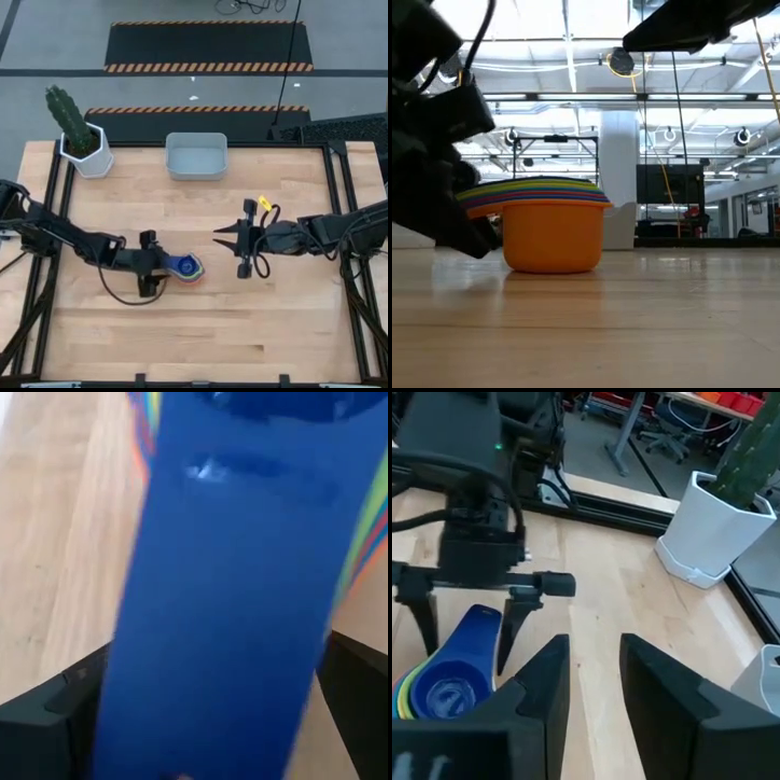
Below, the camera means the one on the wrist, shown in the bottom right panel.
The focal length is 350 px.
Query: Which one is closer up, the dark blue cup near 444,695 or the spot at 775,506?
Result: Looking at the dark blue cup near 444,695 and the spot at 775,506, what sits nearer the lens is the dark blue cup near 444,695.
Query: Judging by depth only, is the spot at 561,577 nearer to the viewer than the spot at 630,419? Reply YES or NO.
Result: YES.
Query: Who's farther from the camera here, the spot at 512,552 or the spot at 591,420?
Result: In terms of distance to the camera, between the spot at 512,552 and the spot at 591,420 the larger belongs to the spot at 591,420.
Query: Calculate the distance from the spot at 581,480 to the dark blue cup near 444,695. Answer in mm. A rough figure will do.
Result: Between the spot at 581,480 and the dark blue cup near 444,695, the distance is 566 mm.
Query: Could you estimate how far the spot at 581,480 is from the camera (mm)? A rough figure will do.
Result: Relative to the camera, the spot at 581,480 sits at a depth of 712 mm.
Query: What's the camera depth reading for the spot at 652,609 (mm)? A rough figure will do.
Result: The scene depth at the spot at 652,609 is 485 mm.
